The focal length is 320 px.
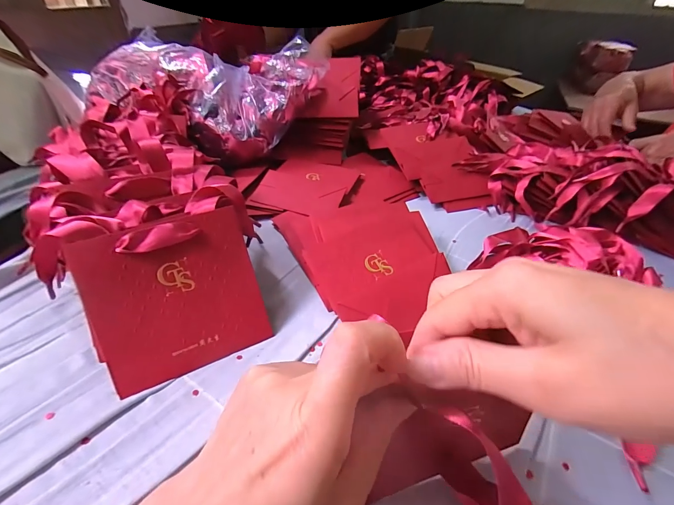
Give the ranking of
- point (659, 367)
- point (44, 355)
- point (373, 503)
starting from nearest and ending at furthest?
point (659, 367) < point (373, 503) < point (44, 355)

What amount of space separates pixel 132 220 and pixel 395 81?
2.556 feet

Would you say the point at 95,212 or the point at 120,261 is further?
the point at 95,212

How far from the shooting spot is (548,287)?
114 mm

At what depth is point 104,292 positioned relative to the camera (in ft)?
0.913

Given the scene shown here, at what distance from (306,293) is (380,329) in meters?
0.264

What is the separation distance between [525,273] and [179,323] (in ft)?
0.944

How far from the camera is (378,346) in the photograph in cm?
12.4

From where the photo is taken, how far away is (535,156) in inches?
20.56

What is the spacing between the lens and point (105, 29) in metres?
0.811

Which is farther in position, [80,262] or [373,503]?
[80,262]

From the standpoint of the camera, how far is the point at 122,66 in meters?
0.573

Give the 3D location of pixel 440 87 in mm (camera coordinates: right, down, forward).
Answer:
(295, -469, 918)

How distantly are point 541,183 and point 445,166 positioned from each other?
0.146 meters

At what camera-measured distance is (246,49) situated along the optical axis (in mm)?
1024

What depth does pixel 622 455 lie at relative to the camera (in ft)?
0.834

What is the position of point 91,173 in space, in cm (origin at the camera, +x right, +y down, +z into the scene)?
(-23.7, -7.6, 31.2)

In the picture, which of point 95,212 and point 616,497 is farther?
point 95,212

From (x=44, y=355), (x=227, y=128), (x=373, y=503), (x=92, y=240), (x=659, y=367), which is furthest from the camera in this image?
(x=227, y=128)

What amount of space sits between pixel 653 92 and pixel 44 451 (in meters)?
1.202

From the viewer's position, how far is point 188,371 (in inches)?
11.95

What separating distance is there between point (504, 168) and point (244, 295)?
18.01 inches

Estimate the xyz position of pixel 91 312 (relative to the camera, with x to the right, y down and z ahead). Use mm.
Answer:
(-214, 53, 283)
